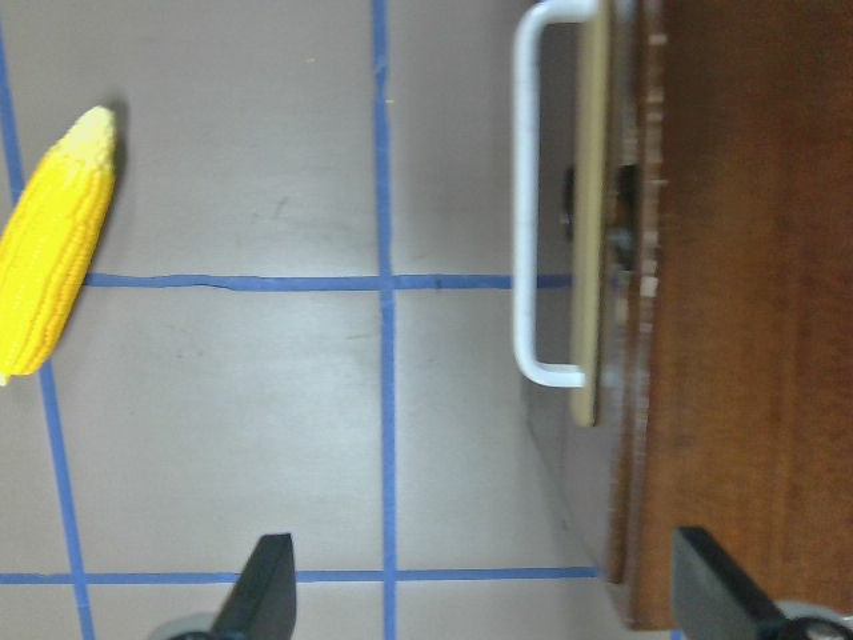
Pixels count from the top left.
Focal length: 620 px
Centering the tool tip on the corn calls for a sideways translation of 24.9 cm to the left.
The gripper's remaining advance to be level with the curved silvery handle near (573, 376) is 12.7 cm.
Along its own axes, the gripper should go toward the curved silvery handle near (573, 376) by 5.3 cm to the right and 1.8 cm up.
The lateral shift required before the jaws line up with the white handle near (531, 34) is 3.3 cm to the right.
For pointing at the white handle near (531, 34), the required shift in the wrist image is up.
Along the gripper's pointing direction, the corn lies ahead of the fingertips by 23.1 cm.
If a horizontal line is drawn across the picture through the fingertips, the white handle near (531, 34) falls above it.
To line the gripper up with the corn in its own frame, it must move 8.7 cm up.
